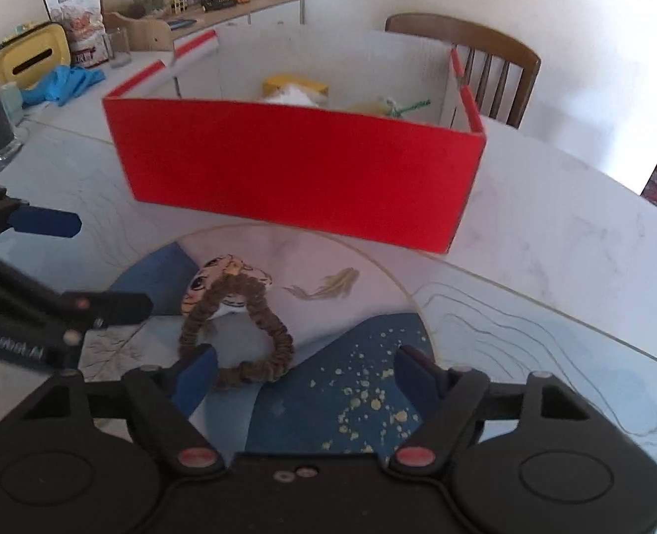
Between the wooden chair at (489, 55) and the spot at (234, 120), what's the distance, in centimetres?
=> Approx. 96.9 cm.
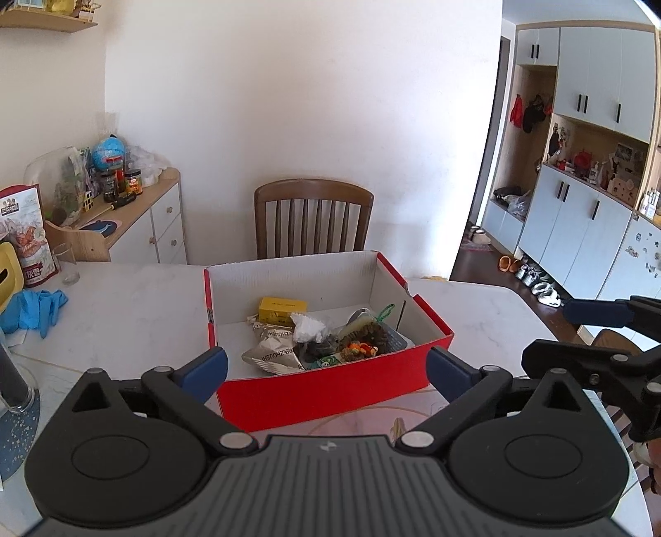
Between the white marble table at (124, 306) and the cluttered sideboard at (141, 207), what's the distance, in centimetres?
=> Approx. 47.8 cm.
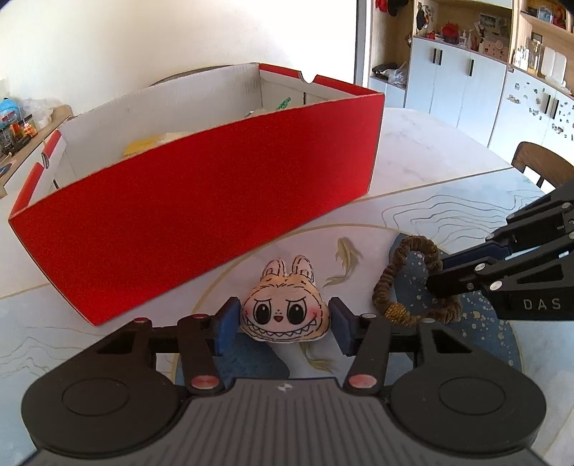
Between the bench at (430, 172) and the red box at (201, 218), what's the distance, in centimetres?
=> Approx. 29.1 cm.
